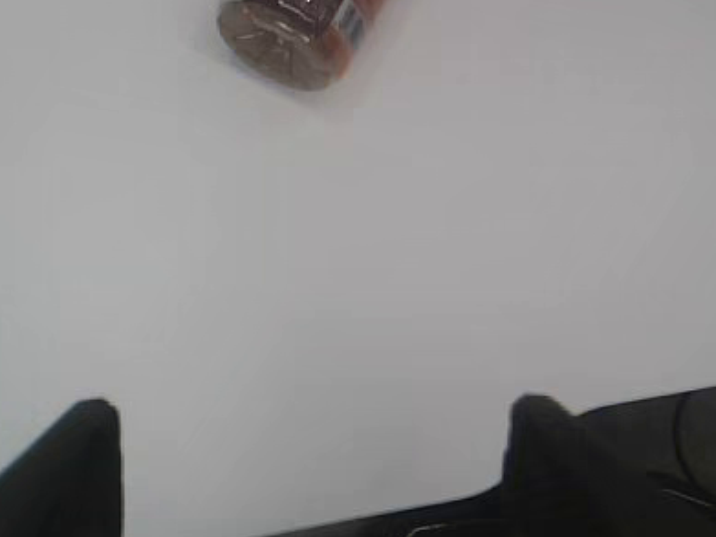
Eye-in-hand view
Operator: If you measured straight from the spot at pixel (x=630, y=52) to the spot at pixel (x=348, y=4) with a ruler, what would you get? Use a full sentence.
Robot: The 3D distance between the spot at pixel (x=630, y=52) and the spot at pixel (x=348, y=4) comes to 14.1 cm.
Operator: So how far is the spot at pixel (x=255, y=142) from the spot at pixel (x=127, y=347)? Use a full sentence.
Robot: From the spot at pixel (x=255, y=142) to the spot at pixel (x=127, y=347) it is 10.1 cm.
Operator: Where along the depth axis is the spot at pixel (x=674, y=457), counting from the camera? Use a full sentence.
Robot: The photo places the spot at pixel (x=674, y=457) at a depth of 112.6 cm.
Operator: I want to know how far the spot at pixel (x=630, y=52) is from the camera. Use a full sentence.
Robot: The spot at pixel (x=630, y=52) appears at a camera distance of 40.9 cm.
